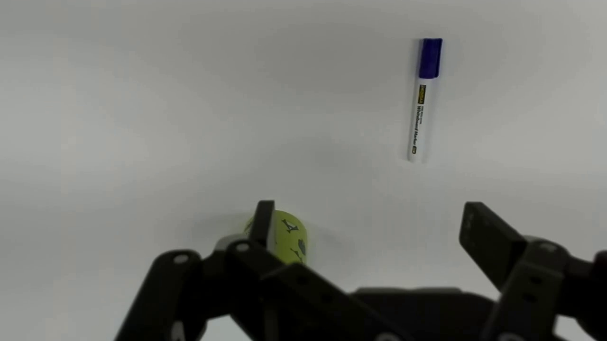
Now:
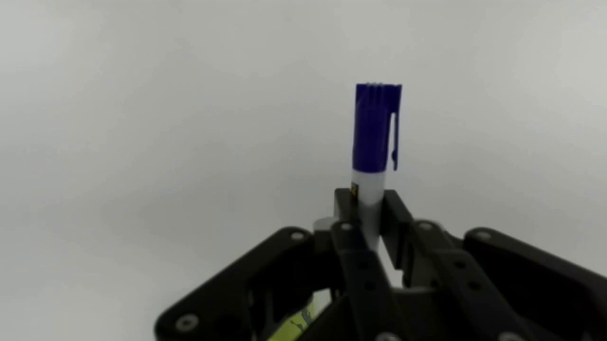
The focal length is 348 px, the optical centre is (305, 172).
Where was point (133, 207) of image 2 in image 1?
[180, 150]
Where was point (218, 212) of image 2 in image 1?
[244, 161]
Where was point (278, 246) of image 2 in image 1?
on the gripper
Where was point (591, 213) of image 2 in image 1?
[525, 193]
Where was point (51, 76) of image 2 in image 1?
[120, 42]
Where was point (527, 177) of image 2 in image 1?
[483, 162]
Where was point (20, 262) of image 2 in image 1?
[94, 179]
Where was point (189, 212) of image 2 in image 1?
[222, 158]
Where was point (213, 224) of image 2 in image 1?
[239, 169]
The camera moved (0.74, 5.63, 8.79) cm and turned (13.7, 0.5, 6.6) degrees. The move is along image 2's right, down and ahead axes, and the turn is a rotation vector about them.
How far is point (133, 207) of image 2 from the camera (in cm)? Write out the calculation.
Match in image 1: (180, 150)
Lens distortion: small
With the camera's turn undone = (180, 150) rotated by (-13.7, -0.5, -6.6) degrees = (177, 249)
Parallax in x = 177 − 133 = 44 px
Pixels from centre = 177 − 305 = -128 px
Depth = (focal length × move right − pixels from centre × move ahead) ÷ parallax = (348 × 0.74 − (-128) × 8.79) ÷ 44 = (257.52 − (-1125.12)) ÷ 44 = 1382.64 ÷ 44 = 31.4 cm
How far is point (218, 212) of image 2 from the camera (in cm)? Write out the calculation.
Match in image 1: (244, 161)
Lens distortion: small
With the camera's turn undone = (244, 161) rotated by (-13.7, -0.5, -6.6) degrees = (243, 253)
Parallax in y = 253 − 212 = 41 px
Pixels from centre = 253 − 172 = 81 px
Depth = (focal length × move down − pixels from centre × move ahead) ÷ parallax = (348 × 5.63 − 81 × 8.79) ÷ 41 = (1959.24 − 711.99) ÷ 41 = 1247.25 ÷ 41 = 30.4 cm
